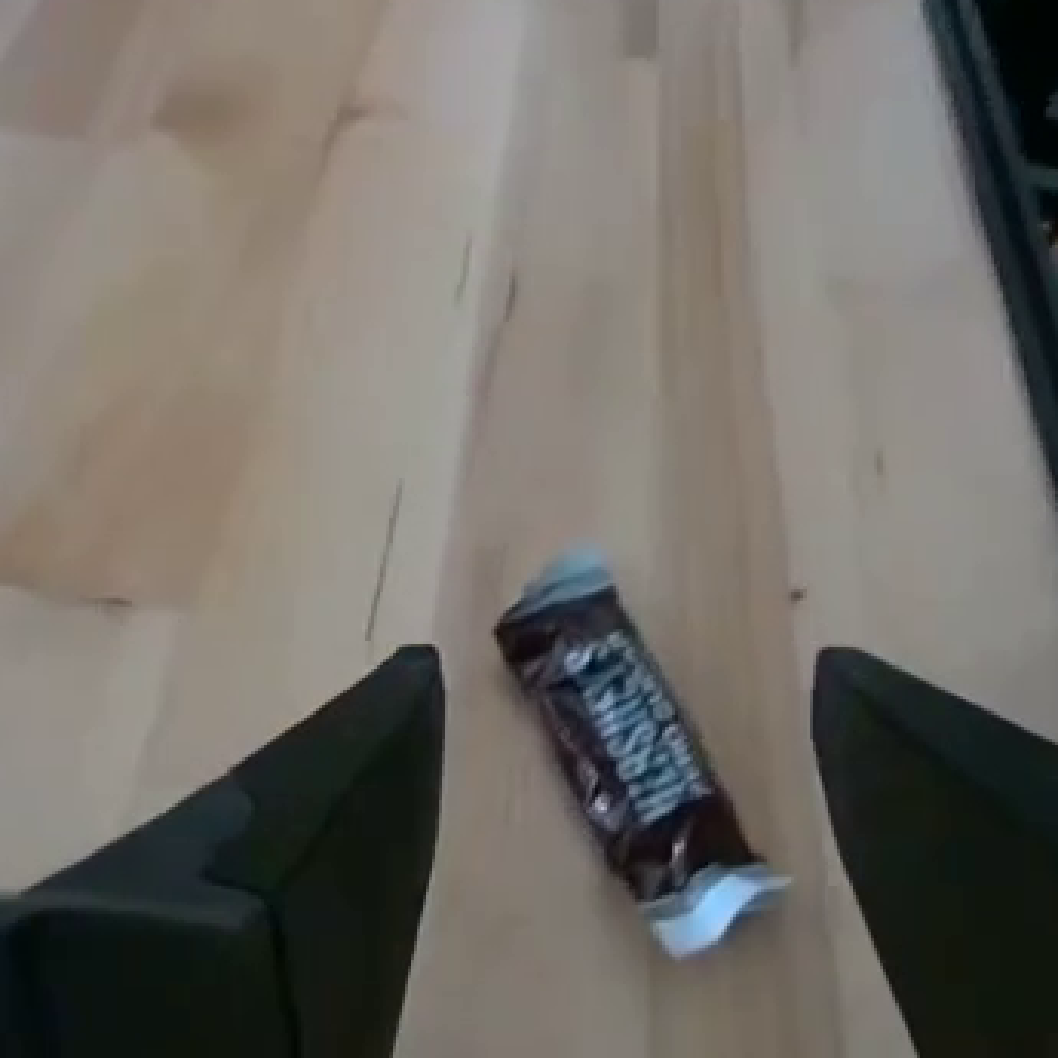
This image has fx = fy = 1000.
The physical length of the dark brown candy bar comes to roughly 70 mm.
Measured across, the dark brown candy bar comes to 23 mm.
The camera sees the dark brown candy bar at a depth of 171 mm.
